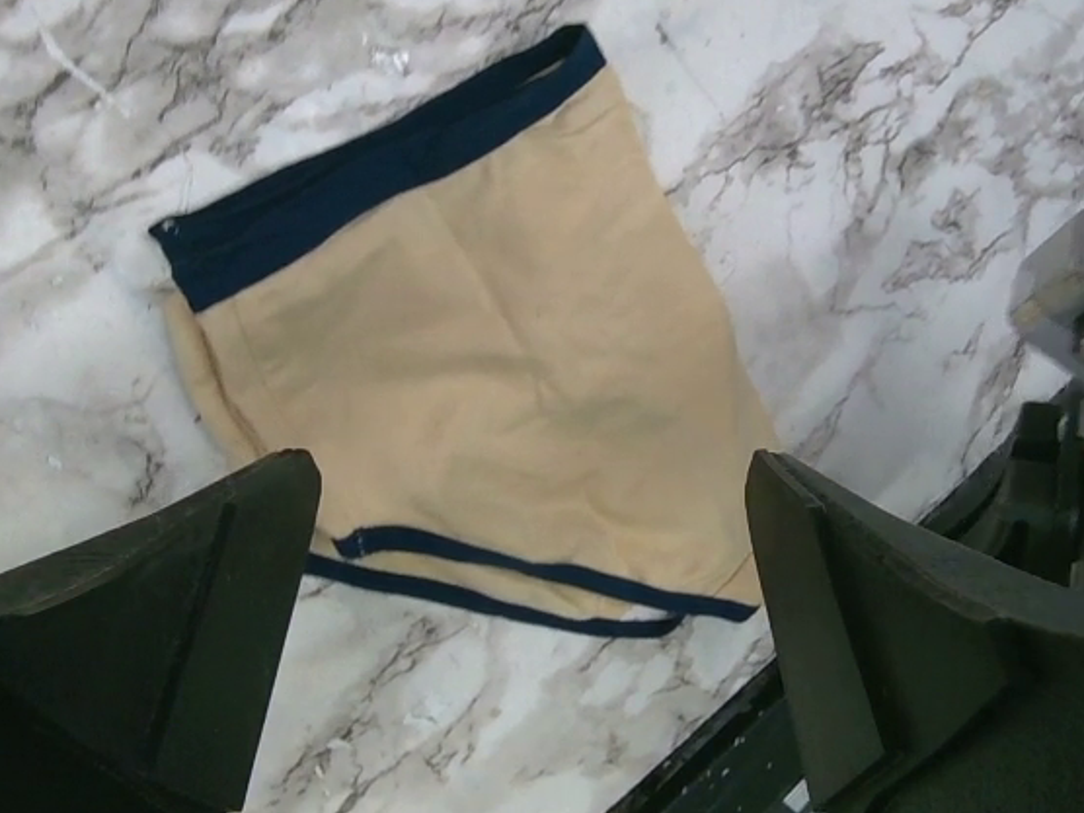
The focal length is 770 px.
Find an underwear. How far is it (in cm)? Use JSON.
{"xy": [464, 305], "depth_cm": 24.4}
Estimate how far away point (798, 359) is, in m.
0.315
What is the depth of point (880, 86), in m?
0.318
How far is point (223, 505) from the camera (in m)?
0.109
